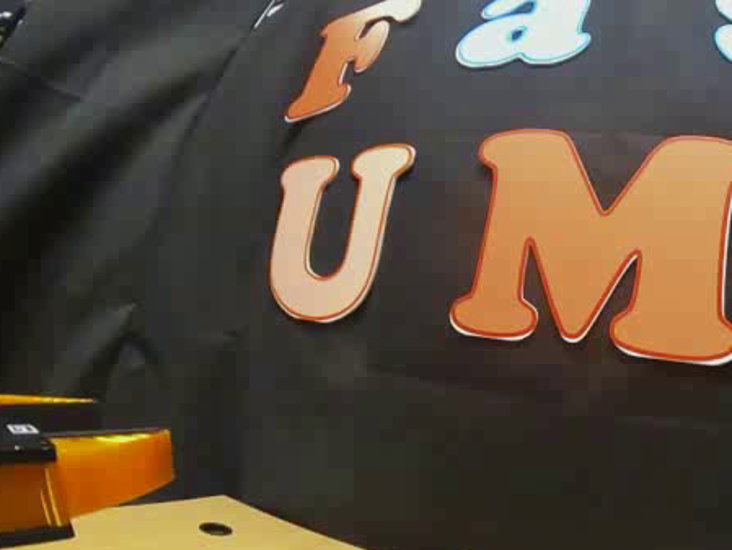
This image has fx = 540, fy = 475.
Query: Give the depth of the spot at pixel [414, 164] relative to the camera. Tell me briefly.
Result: Roughly 75.7 cm.
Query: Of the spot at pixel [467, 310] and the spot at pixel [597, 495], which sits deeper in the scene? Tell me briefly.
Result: The more distant is the spot at pixel [467, 310].
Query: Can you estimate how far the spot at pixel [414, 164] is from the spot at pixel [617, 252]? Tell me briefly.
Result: Just about 34.1 cm.
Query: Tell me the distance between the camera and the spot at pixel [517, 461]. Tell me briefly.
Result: Somewhere near 58.4 cm.
